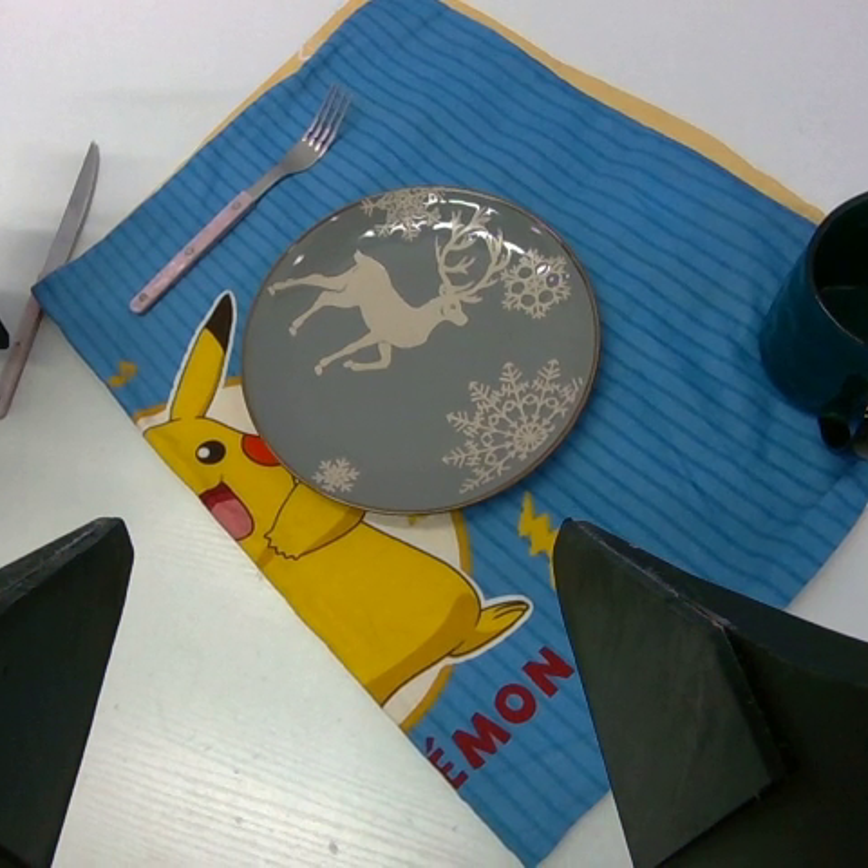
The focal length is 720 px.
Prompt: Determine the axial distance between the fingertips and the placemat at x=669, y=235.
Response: Roughly 0.282 meters.

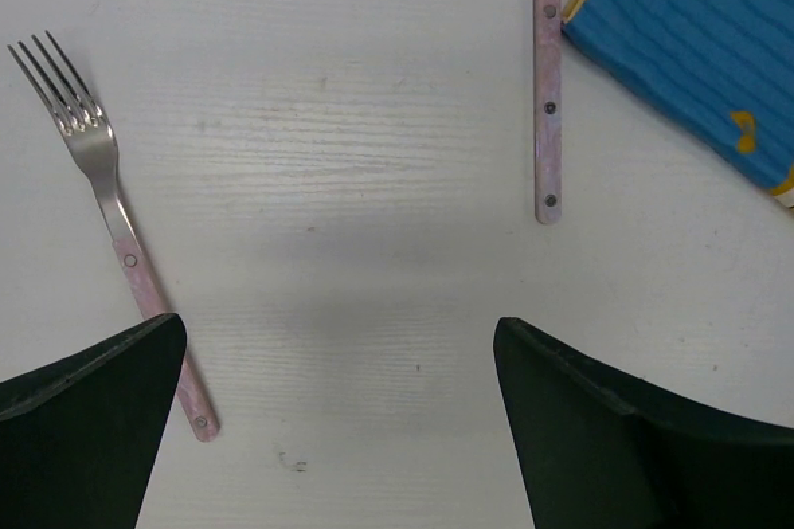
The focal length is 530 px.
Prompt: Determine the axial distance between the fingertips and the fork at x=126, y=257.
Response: Roughly 0.091 meters.

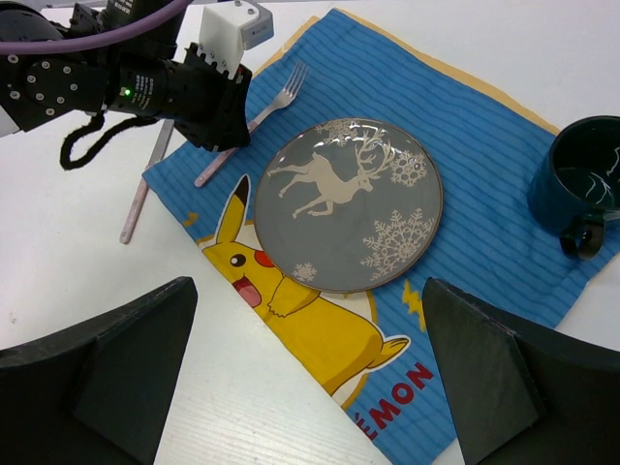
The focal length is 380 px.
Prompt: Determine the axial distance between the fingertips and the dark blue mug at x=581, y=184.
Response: Roughly 0.207 meters.

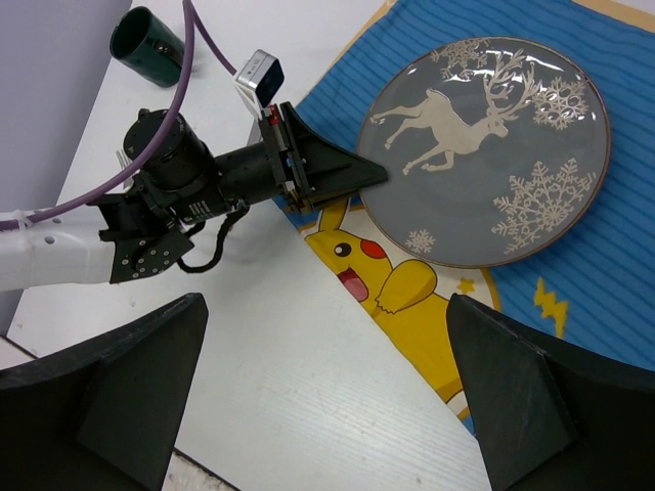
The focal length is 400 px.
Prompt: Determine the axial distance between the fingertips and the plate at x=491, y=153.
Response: Roughly 0.220 meters.

